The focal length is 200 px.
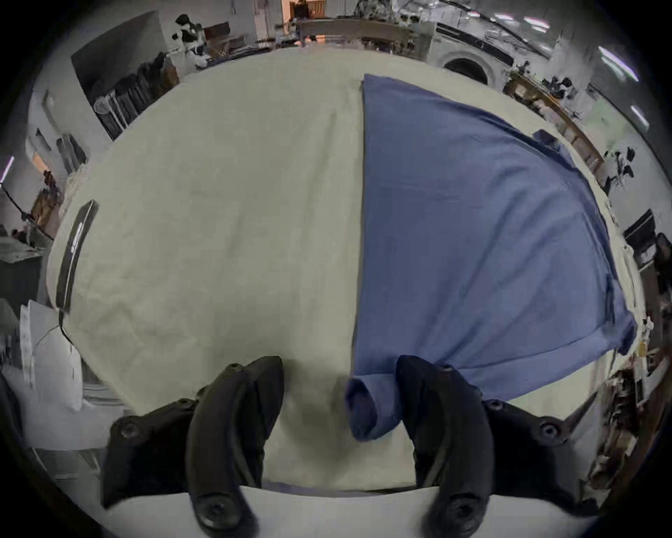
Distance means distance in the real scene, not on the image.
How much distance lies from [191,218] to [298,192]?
9.9cm

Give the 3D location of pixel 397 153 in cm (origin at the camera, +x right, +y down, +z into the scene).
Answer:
(6.1, -11.8, 17.5)

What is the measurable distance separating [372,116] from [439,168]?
0.104 metres

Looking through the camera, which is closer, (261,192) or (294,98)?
(261,192)

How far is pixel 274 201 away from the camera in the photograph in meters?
0.150

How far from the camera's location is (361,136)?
176 millimetres

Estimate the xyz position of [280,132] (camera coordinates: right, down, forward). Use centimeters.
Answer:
(-5.9, -14.4, 17.2)

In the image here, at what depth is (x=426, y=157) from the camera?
6.91 inches

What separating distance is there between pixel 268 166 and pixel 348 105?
0.147 m

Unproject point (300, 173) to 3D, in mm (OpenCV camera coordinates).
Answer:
(-31, -83, 158)

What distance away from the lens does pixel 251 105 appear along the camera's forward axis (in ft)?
0.657

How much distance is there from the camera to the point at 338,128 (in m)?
0.177

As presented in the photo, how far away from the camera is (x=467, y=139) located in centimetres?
19.2

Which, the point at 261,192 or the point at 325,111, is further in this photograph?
the point at 325,111

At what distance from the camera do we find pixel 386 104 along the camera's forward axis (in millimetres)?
206

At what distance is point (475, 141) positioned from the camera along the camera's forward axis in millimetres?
192

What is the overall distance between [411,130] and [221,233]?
23.1cm

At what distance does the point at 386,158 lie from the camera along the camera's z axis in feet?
0.563

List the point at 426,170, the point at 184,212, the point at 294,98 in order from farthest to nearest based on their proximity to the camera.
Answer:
the point at 294,98
the point at 426,170
the point at 184,212

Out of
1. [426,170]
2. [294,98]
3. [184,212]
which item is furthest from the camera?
[294,98]

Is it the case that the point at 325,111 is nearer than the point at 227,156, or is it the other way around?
the point at 227,156

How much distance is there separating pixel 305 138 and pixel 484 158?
0.722ft

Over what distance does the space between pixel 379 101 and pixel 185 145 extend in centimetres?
26.3
